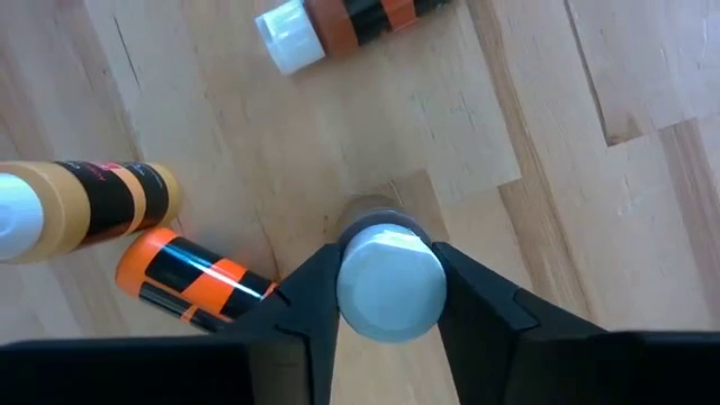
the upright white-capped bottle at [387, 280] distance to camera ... 0.09 metres
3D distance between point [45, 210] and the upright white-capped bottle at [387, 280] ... 0.11 metres
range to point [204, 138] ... 0.19 metres
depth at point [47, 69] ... 0.19 metres
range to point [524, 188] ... 0.18 metres
